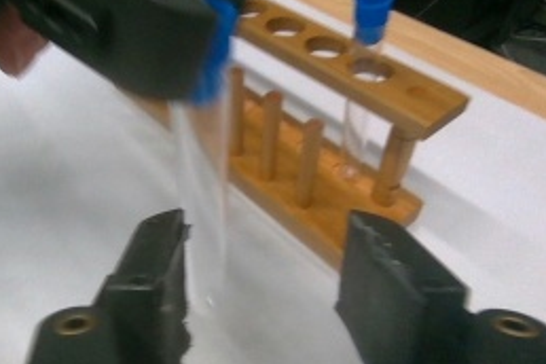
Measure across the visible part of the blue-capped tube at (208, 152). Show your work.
Physical size: about 1.3 cm
Edges: (178, 151), (227, 153)
Apparent size = sqrt((227 - 178)^2 + (153 - 151)^2) = 49 px
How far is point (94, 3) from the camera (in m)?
0.088
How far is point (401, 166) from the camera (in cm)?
24.1
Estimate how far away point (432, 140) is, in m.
0.325
